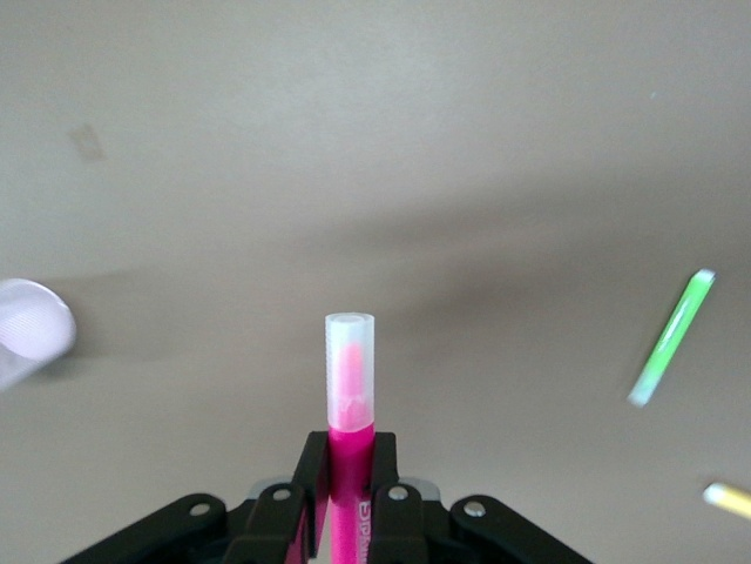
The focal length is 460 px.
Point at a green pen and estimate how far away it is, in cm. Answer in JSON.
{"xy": [697, 288], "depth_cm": 37.8}
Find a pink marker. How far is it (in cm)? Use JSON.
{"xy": [350, 340], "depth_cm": 14.4}
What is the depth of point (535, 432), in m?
0.442
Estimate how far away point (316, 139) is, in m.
0.370
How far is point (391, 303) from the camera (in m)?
0.410
